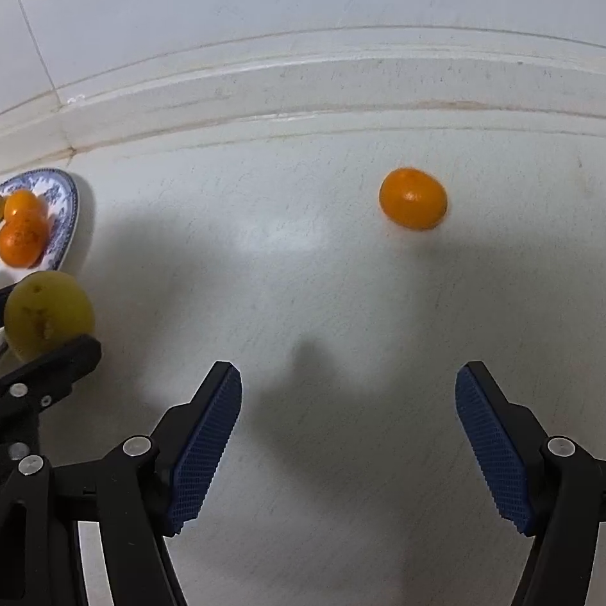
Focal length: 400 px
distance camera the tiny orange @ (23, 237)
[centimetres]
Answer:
18.7 cm.
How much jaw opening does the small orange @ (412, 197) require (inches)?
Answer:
1.4 in.
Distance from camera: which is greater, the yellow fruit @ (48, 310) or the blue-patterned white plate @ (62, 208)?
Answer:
The blue-patterned white plate.
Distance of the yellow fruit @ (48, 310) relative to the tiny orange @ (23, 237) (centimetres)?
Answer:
10.9 cm.
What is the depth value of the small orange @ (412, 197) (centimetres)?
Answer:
18.9 cm.
